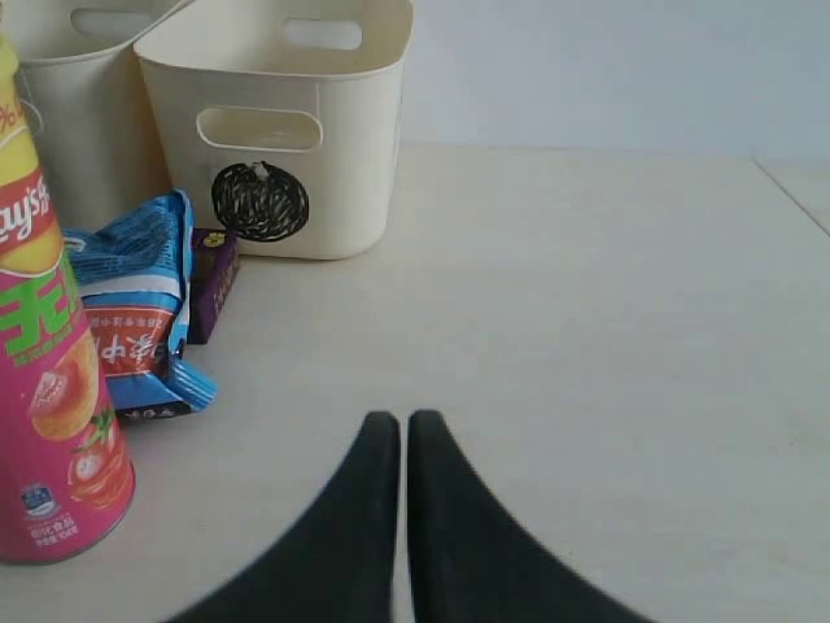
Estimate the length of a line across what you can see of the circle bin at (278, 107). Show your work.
True size ≈ 15.8 cm
Edges: (160, 129), (398, 129)
Size in the image = 398 - 160 = 238 px
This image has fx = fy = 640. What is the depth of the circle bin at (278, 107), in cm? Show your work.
Distance from the camera = focal length · true size / size in the image = 640 · 15.8 / 238 = 42.5 cm
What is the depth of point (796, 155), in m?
0.655
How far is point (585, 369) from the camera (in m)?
0.390
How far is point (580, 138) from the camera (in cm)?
65.2
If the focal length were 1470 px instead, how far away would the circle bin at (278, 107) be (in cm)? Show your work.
Distance from the camera = focal length · true size / size in the image = 1470 · 15.8 / 238 = 97.6 cm
